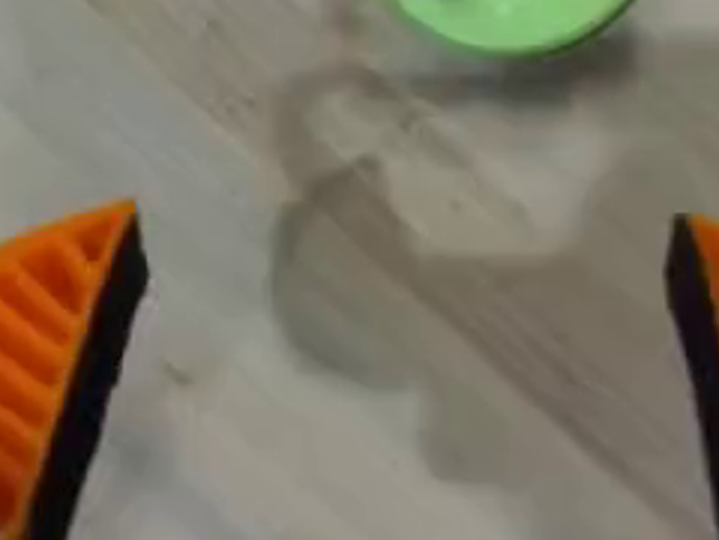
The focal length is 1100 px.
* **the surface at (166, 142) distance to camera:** 359 mm
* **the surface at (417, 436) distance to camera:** 363 mm
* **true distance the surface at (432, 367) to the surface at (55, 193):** 139 mm
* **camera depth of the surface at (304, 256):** 358 mm
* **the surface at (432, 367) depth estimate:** 358 mm
